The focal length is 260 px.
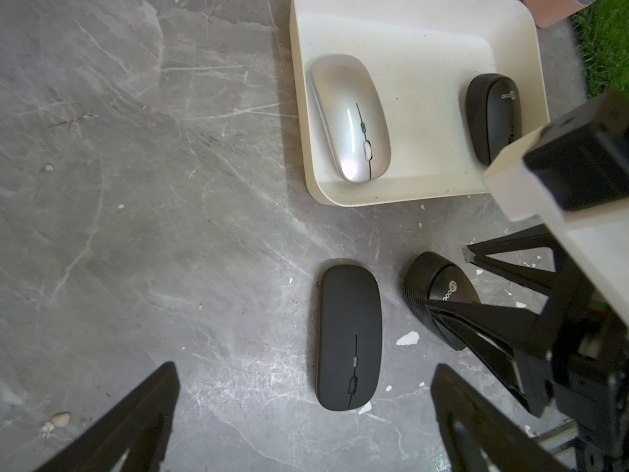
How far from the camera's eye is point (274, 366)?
21.6cm

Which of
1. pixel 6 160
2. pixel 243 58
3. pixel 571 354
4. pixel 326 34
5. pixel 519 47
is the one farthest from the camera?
pixel 519 47

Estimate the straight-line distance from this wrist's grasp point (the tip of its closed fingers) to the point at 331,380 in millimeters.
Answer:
131

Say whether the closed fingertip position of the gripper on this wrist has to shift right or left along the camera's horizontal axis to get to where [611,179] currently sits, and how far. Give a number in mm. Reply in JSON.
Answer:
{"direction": "right", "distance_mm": 111}

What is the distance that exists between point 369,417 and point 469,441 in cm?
18.7

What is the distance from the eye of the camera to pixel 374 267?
253 millimetres

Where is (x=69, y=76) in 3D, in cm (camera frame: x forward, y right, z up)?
(17.6, -17.6, 10.7)

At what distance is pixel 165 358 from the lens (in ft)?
0.621

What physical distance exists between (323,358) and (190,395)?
0.103 metres

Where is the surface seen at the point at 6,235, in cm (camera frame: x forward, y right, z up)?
(16.0, -20.2, 0.1)

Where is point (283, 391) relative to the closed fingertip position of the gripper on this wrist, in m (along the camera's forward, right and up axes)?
(0.122, -0.021, -0.071)

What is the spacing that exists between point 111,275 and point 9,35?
169mm

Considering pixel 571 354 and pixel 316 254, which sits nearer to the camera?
pixel 571 354

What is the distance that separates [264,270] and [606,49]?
54.4 cm

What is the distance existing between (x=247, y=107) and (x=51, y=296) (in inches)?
7.56

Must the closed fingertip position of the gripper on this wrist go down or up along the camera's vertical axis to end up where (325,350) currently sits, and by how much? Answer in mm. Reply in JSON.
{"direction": "down", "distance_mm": 35}

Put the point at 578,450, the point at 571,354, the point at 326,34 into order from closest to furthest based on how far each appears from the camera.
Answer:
the point at 571,354, the point at 326,34, the point at 578,450

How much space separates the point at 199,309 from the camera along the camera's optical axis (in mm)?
199

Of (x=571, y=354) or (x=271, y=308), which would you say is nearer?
(x=571, y=354)

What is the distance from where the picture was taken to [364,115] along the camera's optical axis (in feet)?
0.753

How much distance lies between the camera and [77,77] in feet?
0.584

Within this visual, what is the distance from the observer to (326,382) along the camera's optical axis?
0.696 ft

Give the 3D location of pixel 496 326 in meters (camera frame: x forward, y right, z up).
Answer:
(0.170, 0.112, -0.052)

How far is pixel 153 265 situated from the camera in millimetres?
189

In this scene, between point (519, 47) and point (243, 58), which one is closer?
point (243, 58)

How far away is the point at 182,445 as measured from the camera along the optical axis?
0.190m

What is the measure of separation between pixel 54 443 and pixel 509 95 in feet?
1.558
